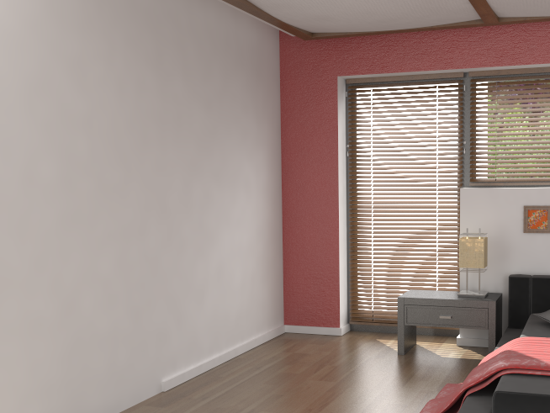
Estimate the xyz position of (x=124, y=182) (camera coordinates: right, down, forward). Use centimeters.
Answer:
(-83, -13, 420)

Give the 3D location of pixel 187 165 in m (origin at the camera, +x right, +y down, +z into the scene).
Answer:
(-0.56, -0.26, 4.83)

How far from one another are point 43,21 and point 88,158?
0.70 metres

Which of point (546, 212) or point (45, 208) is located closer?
point (45, 208)

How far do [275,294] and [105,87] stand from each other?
2.61 metres

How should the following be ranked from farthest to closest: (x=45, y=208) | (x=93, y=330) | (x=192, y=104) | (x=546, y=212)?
(x=546, y=212) → (x=192, y=104) → (x=93, y=330) → (x=45, y=208)

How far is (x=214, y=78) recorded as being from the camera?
5.18 m

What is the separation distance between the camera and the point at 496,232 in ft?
17.9

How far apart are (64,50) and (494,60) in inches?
126

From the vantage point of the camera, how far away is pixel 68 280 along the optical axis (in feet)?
12.4

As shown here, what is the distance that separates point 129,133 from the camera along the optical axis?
14.0 ft

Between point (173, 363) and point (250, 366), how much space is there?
0.65 meters

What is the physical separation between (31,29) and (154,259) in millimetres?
1499

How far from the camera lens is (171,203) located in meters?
4.65

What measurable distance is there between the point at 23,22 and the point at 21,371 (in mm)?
1584

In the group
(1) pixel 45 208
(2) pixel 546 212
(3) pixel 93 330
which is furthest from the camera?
(2) pixel 546 212

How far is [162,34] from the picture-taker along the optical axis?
458 cm

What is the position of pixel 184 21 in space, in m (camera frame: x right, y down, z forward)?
(-0.56, -1.16, 4.82)

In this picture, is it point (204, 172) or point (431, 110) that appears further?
point (431, 110)

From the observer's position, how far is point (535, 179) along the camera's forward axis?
559 centimetres

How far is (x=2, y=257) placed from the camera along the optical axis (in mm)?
3365

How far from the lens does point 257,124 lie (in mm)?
5809
